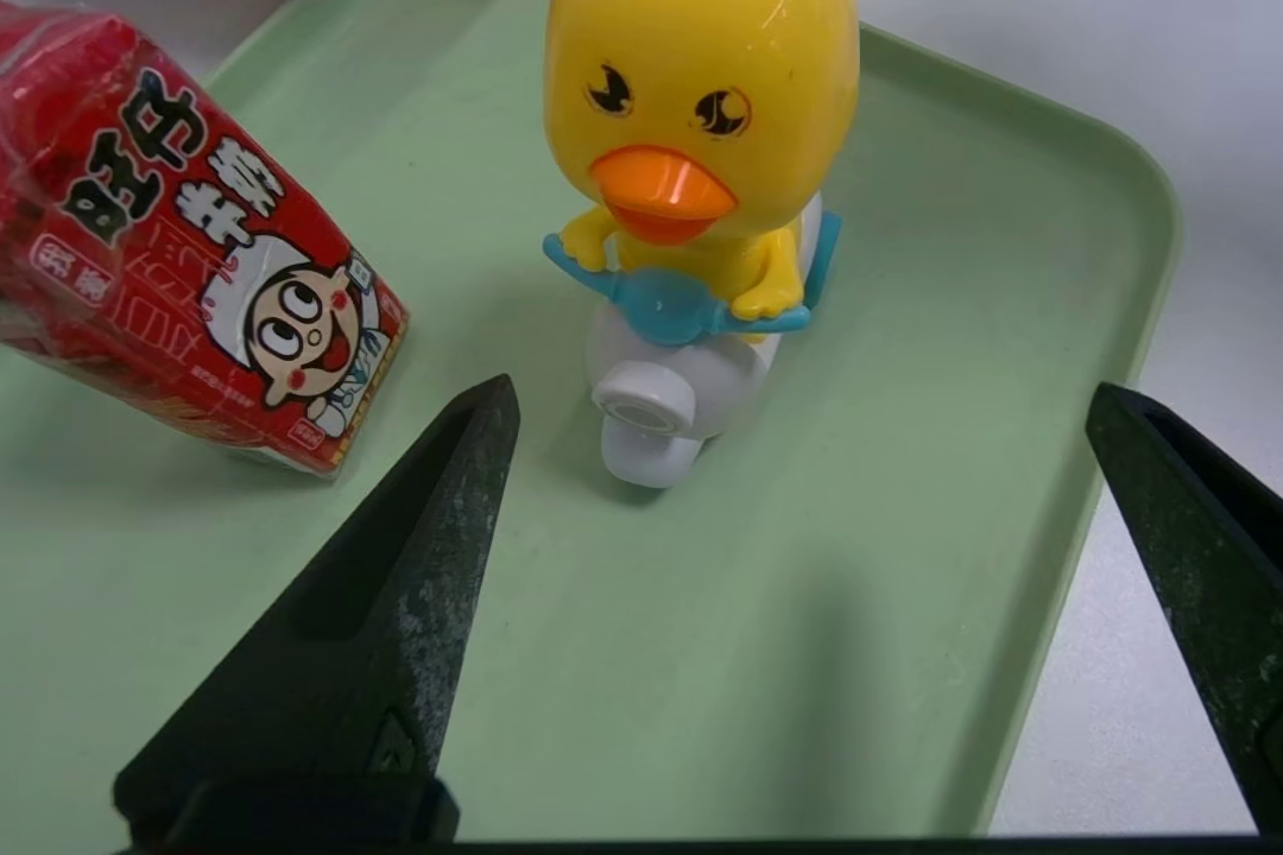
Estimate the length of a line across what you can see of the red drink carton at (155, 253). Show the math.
True span ≈ 5.4 cm
Edges: (92, 386), (223, 111)
Apparent span = √((223 - 92)² + (386 - 111)²) = 305 px
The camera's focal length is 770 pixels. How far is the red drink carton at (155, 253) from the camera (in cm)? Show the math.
Distance = focal length · true span / apparent span = 770 · 5.4 / 305 = 13.6 cm
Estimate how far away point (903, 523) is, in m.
0.192
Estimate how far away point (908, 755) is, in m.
0.171
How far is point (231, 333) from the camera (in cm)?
14.8
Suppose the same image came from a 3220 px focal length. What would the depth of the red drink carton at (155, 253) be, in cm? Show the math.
Distance = focal length · true span / apparent span = 3220 · 5.4 / 305 = 57.0 cm
